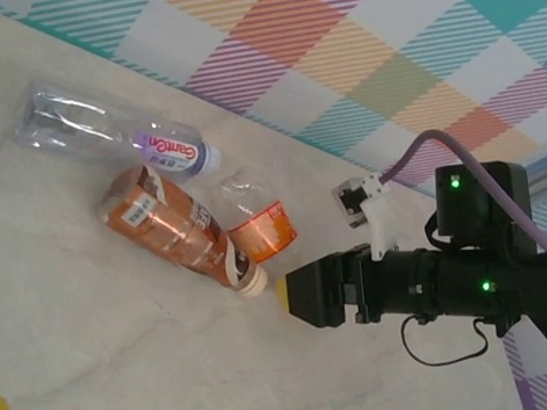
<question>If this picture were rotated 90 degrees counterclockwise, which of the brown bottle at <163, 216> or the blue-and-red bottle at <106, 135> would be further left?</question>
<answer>the blue-and-red bottle</answer>
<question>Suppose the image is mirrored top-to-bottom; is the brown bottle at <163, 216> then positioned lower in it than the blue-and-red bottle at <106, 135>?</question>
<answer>no</answer>
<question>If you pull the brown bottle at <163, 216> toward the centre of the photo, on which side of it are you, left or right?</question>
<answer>right</answer>
